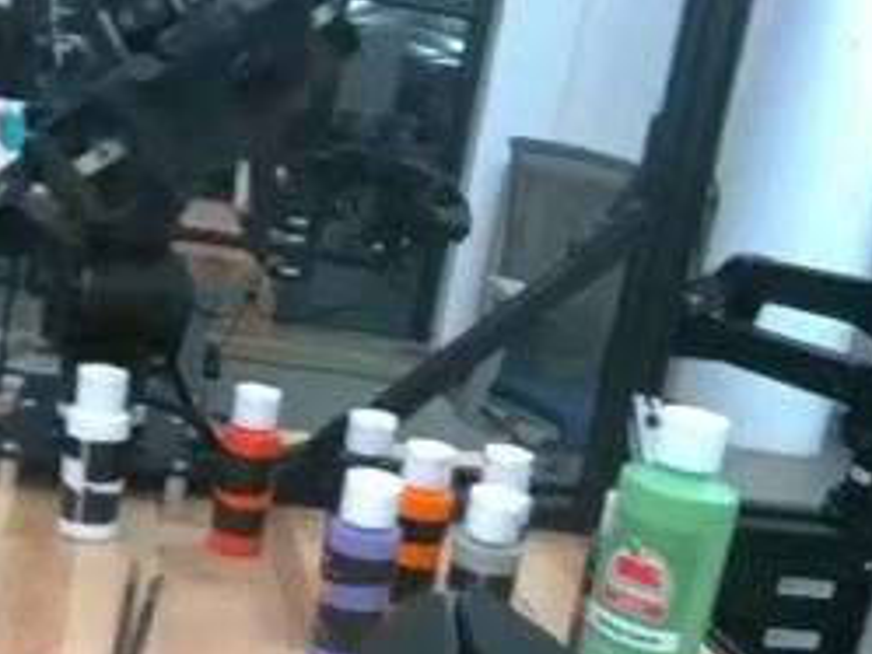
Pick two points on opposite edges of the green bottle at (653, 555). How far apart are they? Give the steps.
Real size ≈ 5.0 cm
Edges: (603, 542), (722, 574)
Size in pixels = √((722 − 603)² + (574 − 542)²) = 123 px
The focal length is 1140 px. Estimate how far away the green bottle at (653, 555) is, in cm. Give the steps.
Distance = focal length × real size / size in pixels = 1140 × 5.0 / 123 = 46.3 cm
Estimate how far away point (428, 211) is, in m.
1.986
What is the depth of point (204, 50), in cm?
56.0
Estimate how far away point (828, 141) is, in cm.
442.6
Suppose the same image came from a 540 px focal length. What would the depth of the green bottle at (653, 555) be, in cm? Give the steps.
Distance = focal length × real size / size in pixels = 540 × 5.0 / 123 = 22.0 cm
